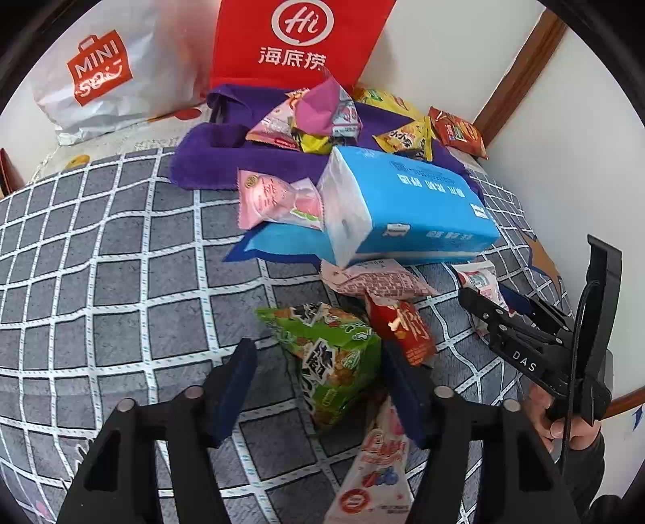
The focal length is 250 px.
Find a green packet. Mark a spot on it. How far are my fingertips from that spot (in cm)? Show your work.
Where the fingertips would meet: pixel (317, 344), depth ≈ 13.1 cm
Green packet: pixel (339, 350), depth ≈ 9.8 cm
Ahead = object depth − fingertip depth = 9.8 − 13.1 = -3.3 cm
Right of the fingertips ≈ 0.9 cm
Down from the fingertips ≈ -0.6 cm
Total distance = √(ahead² + right² + down²) = √((-3.3)² + 0.9² + (-0.6)²) = 3.5 cm
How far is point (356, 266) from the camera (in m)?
0.166
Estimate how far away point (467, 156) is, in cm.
47.6
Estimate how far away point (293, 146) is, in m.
0.237
